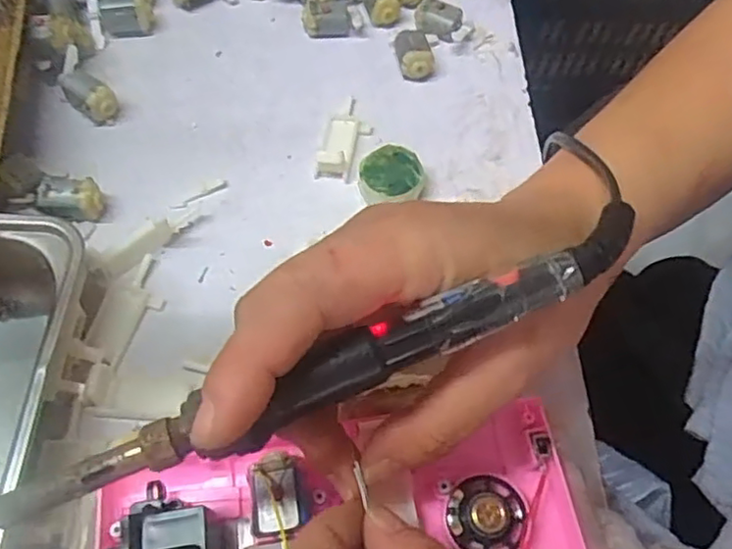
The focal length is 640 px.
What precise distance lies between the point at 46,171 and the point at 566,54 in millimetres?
837

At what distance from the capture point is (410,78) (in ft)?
1.24

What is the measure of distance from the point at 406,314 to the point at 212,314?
0.15 metres

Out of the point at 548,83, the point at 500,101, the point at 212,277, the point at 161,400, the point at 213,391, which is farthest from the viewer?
the point at 548,83

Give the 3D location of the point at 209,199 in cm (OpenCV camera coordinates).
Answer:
(-8.1, -3.9, 32.9)

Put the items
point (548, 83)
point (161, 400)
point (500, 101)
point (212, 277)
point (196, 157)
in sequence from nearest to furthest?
1. point (161, 400)
2. point (212, 277)
3. point (196, 157)
4. point (500, 101)
5. point (548, 83)

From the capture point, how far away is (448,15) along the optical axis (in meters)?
0.39

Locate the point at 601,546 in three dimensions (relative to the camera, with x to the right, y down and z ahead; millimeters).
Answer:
(83, 95, 223)

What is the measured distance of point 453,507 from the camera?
22.7 centimetres

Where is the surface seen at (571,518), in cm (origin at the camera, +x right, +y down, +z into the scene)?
(7.3, 8.6, 22.5)

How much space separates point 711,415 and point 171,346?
0.849 feet

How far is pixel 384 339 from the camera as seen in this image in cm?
17.3

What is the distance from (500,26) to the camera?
0.40 metres

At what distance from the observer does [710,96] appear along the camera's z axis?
270 mm

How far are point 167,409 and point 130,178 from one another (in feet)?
0.42

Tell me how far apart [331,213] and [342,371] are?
0.562 ft

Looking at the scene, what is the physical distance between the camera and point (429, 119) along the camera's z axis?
1.199 feet

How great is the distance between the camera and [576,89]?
100.7 cm

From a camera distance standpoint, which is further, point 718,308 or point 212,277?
point 718,308

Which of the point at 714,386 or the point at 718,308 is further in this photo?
the point at 718,308

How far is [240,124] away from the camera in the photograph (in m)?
0.35

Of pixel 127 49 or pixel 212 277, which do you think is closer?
pixel 212 277

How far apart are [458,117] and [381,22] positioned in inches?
3.35
